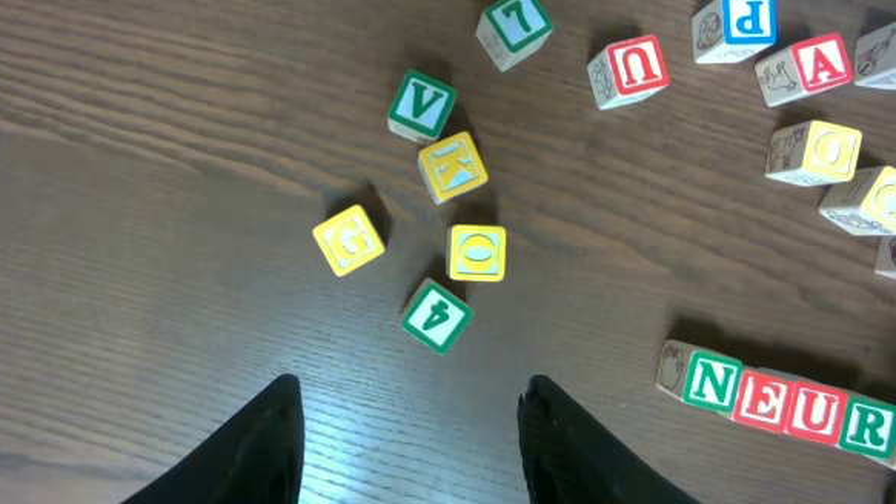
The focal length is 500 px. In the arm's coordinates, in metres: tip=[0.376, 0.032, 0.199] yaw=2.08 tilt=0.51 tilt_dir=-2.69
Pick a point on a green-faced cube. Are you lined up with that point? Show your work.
Green-faced cube: at (437, 312)
Spot straight below the gripper: (395, 303)
Offset right in the image ≈ 0.023 m
Offset up in the image ≈ -0.002 m
Image right, in the arm's axes = (cos(yaw), sin(yaw)) = (cos(2.08), sin(2.08)) = (-0.487, 0.873)
Image up, in the arm's axes = (-sin(yaw), cos(yaw)) = (-0.873, -0.487)
Move = offset right × image right + offset up × image up = 0.023 × (-0.487, 0.873) + (-0.002) × (-0.873, -0.487) = (-0.009, 0.021) m
Target = tip + move = (0.376, 0.032) + (-0.009, 0.021) = (0.367, 0.053) m
Distance to move = √((-0.009)² + 0.021²) = 0.023 m
Lined up (within 0.02 m)? 0.023 ≥ 0.02, so no
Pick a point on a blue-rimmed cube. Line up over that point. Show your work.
Blue-rimmed cube: at (733, 26)
Spot straight below the gripper: (395, 303)
Offset right in the image ≈ 0.189 m
Offset up in the image ≈ 0.158 m
Image right, in the arm's axes = (cos(yaw), sin(yaw)) = (cos(2.08), sin(2.08)) = (-0.487, 0.873)
Image up, in the arm's axes = (-sin(yaw), cos(yaw)) = (-0.873, -0.487)
Move = offset right × image right + offset up × image up = 0.189 × (-0.487, 0.873) + 0.158 × (-0.873, -0.487) = (-0.230, 0.088) m
Target = tip + move = (0.376, 0.032) + (-0.230, 0.088) = (0.146, 0.120) m
Distance to move = √((-0.230)² + 0.088²) = 0.246 m
Lined up already (within 0.02 m)? 0.246 ≥ 0.02, so no
